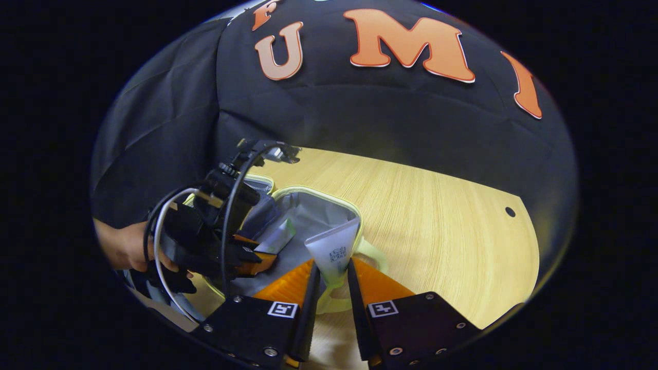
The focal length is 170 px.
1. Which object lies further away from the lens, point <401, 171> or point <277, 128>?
Point <277, 128>.
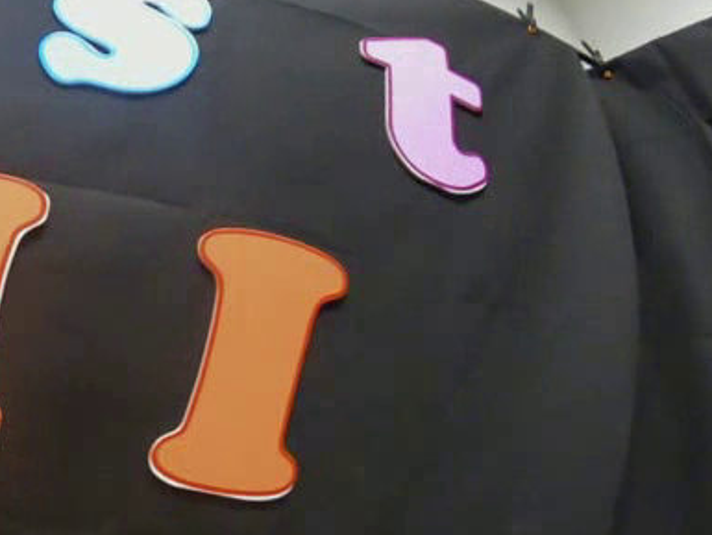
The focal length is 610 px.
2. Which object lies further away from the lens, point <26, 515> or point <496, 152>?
Point <496, 152>.
